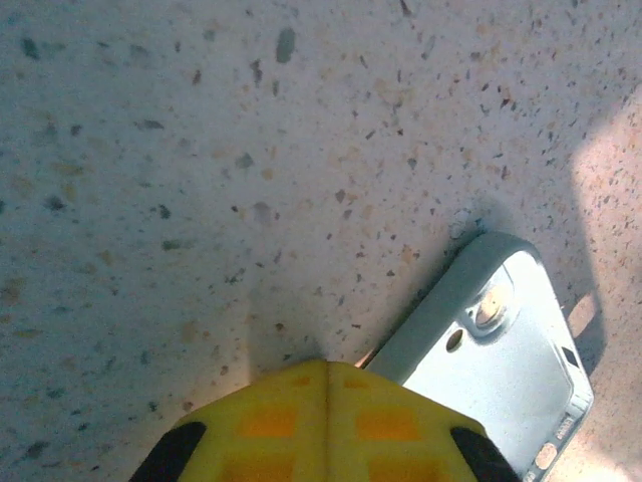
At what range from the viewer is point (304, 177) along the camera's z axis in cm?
7.4

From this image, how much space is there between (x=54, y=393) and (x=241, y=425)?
31 millimetres

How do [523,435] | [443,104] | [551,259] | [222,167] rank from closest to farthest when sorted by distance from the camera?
[222,167] → [443,104] → [551,259] → [523,435]

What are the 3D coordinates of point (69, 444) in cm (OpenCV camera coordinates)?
(-4.3, 3.5, 6.6)

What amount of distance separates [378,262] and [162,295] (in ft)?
0.16

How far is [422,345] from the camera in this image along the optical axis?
9.4 cm

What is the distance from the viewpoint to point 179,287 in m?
0.07

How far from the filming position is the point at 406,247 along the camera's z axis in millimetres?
95

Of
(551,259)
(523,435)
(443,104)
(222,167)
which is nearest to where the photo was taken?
(222,167)

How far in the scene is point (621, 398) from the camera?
0.816 feet

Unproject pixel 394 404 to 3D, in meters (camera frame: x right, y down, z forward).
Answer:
(0.013, 0.029, 0.070)

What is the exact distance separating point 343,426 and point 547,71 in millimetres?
101

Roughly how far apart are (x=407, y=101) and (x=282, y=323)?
53mm

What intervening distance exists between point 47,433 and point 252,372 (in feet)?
0.12

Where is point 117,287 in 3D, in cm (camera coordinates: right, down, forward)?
(-3.3, 0.8, 6.2)

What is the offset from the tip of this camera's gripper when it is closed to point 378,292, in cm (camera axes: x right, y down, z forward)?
(1.3, -2.2, 0.2)

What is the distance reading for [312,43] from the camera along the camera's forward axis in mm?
66

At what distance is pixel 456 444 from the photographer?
0.189 feet

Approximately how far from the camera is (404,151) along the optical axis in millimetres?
85

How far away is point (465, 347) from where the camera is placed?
11.9 cm

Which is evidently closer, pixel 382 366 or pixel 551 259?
pixel 382 366

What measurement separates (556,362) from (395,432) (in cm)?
13.2

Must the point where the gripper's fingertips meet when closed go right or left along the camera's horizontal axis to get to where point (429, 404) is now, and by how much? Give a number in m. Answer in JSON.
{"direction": "right", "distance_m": 0.018}

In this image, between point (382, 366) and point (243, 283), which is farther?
point (382, 366)

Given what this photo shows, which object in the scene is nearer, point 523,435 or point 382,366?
point 382,366

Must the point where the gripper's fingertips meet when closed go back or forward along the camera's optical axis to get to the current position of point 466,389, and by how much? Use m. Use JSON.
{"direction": "forward", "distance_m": 0.036}

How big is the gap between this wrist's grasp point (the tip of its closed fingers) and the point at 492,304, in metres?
0.06
